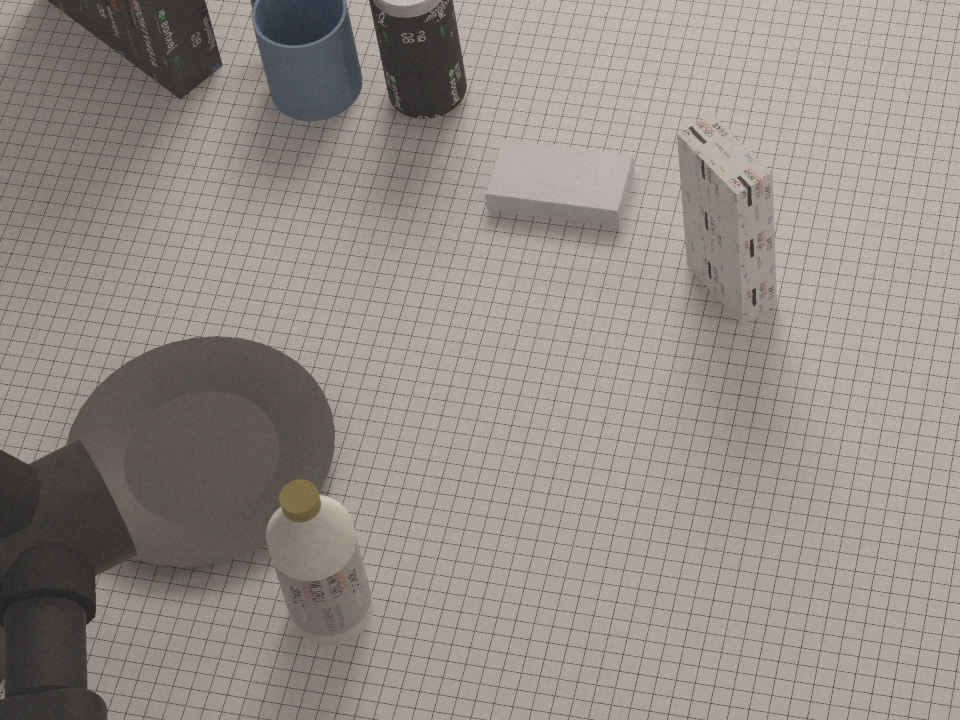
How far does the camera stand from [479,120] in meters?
2.548

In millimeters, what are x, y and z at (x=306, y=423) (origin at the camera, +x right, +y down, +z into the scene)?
(-144, 53, 2366)

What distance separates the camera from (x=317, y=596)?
2.193 meters

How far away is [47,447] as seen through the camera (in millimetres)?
2394

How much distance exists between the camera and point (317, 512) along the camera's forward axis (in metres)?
2.142

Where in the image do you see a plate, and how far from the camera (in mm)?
(205, 445), 2374 mm

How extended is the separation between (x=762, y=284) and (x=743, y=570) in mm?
254

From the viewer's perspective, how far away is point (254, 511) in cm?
232.6

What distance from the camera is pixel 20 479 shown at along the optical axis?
2.080 metres

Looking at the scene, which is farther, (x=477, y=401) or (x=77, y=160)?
(x=77, y=160)

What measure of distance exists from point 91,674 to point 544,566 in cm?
36.9

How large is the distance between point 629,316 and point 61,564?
1.887 ft

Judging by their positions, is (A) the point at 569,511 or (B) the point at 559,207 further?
(B) the point at 559,207

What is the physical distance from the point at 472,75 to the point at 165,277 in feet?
1.110

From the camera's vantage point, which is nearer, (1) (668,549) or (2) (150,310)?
(1) (668,549)

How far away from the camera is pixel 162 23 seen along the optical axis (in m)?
2.518

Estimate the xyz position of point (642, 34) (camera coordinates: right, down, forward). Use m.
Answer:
(0.147, -0.295, 2.586)

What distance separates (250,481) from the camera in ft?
7.704
